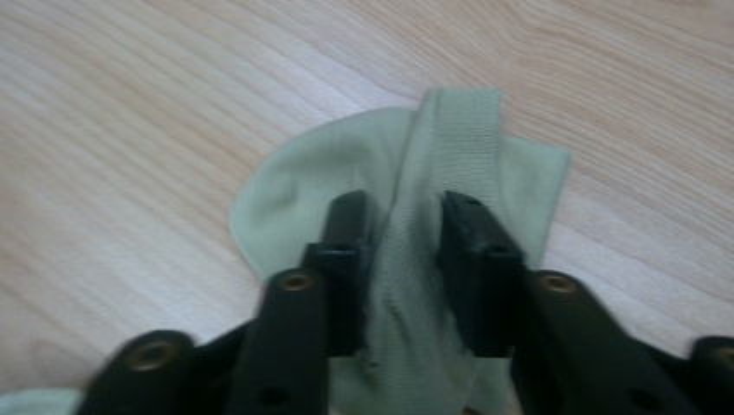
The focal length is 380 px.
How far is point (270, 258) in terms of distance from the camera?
0.097 m

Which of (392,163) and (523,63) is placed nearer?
(392,163)

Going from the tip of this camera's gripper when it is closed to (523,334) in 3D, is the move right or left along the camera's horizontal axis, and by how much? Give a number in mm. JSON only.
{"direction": "right", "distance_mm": 20}

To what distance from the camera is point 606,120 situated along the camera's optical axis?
0.415ft

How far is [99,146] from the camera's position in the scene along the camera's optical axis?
0.410ft

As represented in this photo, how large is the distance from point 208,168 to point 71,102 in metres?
0.056

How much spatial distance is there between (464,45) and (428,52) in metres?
0.013

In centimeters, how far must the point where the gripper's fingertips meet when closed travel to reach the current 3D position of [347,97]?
5.0

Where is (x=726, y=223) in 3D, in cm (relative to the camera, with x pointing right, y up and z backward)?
(11.3, -0.5, -11.7)

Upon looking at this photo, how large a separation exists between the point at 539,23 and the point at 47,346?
0.192 meters

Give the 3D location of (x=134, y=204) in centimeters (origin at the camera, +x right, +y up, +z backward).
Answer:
(-7.4, 0.1, -12.0)

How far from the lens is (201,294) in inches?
4.43

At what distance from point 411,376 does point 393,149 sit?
56 mm

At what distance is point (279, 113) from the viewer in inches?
5.03

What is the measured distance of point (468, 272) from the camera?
7.6cm

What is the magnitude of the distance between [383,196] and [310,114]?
0.048 metres

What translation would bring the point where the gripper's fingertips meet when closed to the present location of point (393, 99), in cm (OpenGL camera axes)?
(0.1, 4.3, -1.6)

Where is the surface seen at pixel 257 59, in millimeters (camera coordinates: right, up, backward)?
(-39, 52, -133)

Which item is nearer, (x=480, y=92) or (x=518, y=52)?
(x=480, y=92)

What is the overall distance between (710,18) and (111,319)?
0.227m

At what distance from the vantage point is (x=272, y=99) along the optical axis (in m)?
0.129

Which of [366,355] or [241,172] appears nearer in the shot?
[366,355]

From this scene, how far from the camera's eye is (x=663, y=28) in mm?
135

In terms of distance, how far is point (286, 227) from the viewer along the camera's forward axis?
0.318 ft

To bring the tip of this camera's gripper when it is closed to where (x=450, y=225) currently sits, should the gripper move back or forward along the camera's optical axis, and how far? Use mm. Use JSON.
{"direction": "back", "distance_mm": 27}
